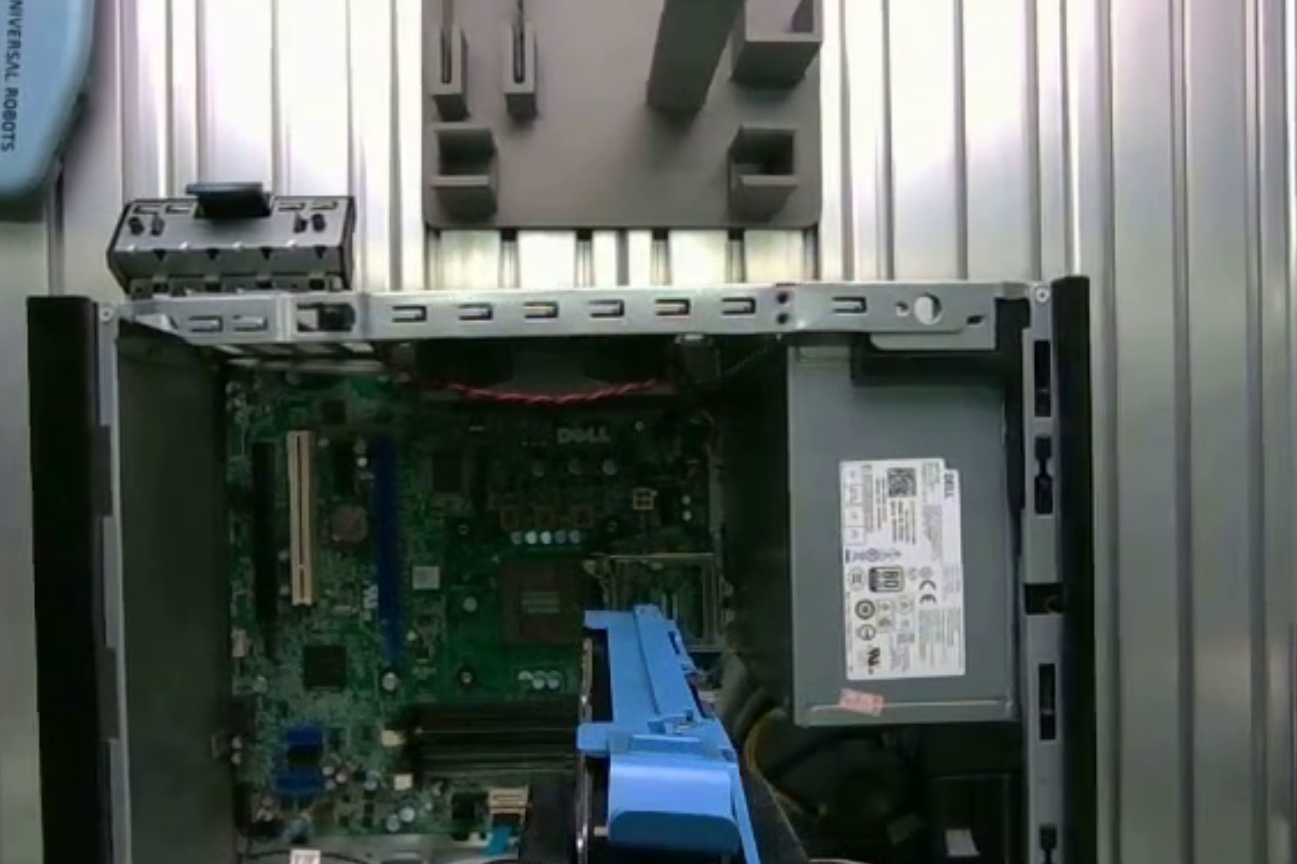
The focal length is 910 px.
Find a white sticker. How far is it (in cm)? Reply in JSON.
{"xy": [901, 505], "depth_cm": 32.3}
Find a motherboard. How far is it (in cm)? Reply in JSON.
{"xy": [425, 533], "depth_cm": 46.1}
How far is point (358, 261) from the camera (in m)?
0.479
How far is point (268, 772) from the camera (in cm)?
46.0
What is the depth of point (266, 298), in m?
0.305
